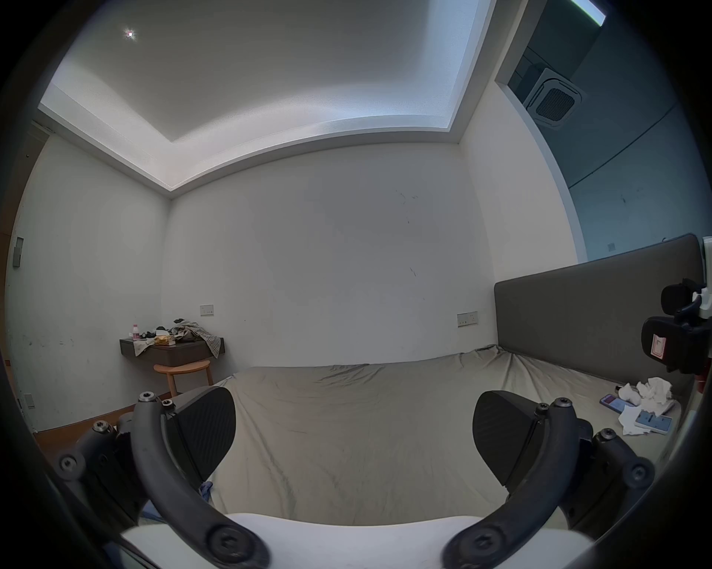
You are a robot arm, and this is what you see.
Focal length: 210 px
Which is closer to where the photo was taken from, the surface at (253,227) or the surface at (250,432)?
A. the surface at (250,432)
B. the surface at (253,227)
Answer:
A
Could you tell me how far apart the surface at (304,345) and the surface at (358,243) really are?
A. 0.4 meters
B. 0.1 meters
C. 0.9 meters
D. 0.2 meters
Answer:
C
Is the camera more than 1 meter away from the surface at (431,342)?
A. No
B. Yes
Answer:
B
